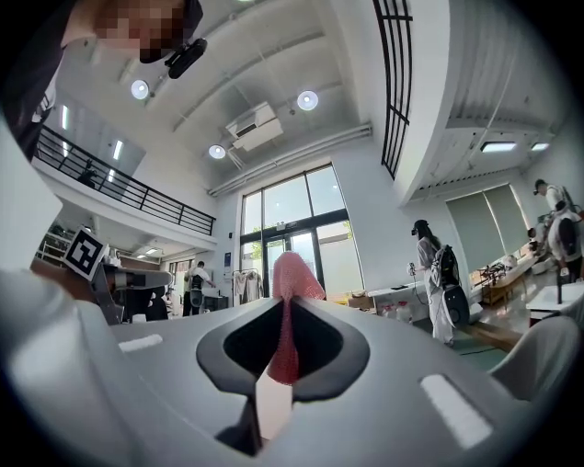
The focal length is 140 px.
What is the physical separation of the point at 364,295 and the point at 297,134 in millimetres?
4946

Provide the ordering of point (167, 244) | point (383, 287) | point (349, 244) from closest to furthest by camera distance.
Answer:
point (383, 287) < point (349, 244) < point (167, 244)

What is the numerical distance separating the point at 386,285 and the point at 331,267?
4.094ft

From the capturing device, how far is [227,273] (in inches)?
157.56

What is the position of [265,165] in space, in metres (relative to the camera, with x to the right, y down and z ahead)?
(-0.837, -2.164, 4.083)

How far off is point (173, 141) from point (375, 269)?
7.185 meters

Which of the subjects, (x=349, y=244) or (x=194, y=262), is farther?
(x=194, y=262)

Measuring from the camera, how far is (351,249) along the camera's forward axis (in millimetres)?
3057

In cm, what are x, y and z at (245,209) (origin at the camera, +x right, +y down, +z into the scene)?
(-171.7, -89.1, 490.5)

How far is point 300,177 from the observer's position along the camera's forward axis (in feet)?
13.985

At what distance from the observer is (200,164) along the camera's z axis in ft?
15.011

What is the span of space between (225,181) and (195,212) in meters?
1.736

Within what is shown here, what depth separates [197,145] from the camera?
3898 millimetres

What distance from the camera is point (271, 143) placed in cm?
432.0

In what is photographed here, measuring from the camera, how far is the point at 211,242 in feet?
14.833

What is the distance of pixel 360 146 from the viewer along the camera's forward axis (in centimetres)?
333.2

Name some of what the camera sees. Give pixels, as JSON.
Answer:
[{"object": "pink cloth", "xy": [287, 315]}]

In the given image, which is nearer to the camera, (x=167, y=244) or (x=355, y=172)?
(x=355, y=172)
